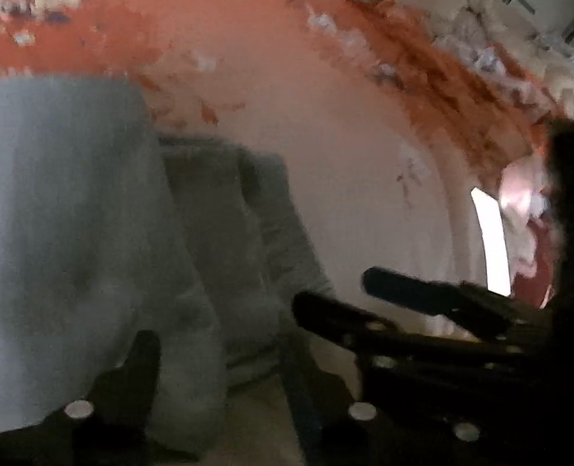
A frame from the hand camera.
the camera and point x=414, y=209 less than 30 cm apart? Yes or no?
No
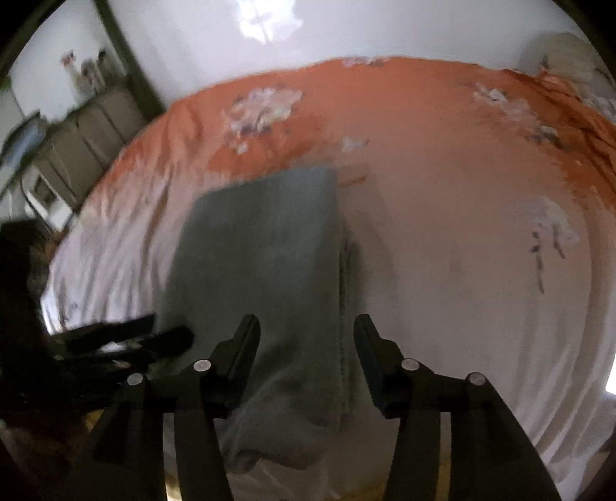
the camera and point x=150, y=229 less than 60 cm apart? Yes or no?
Yes
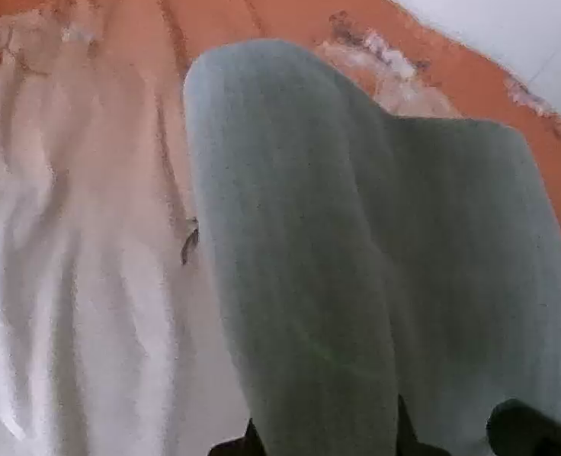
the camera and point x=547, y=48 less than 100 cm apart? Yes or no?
Yes
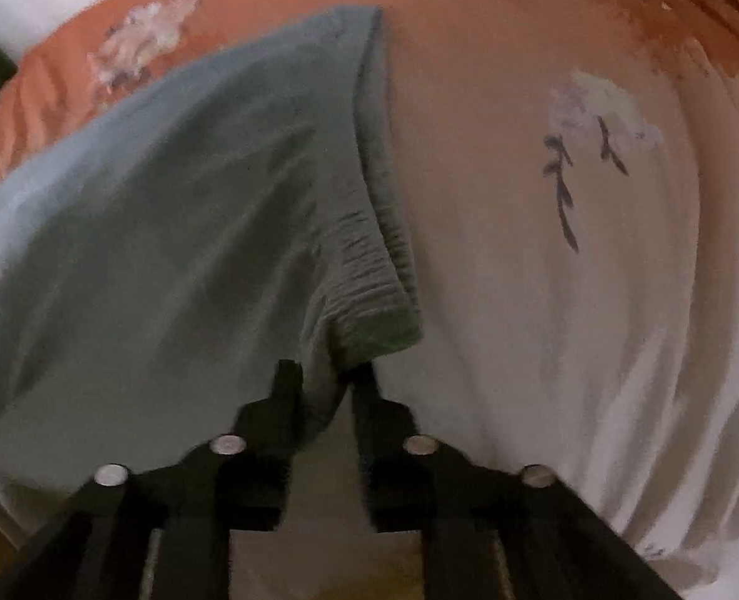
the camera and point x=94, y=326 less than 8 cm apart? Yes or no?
No
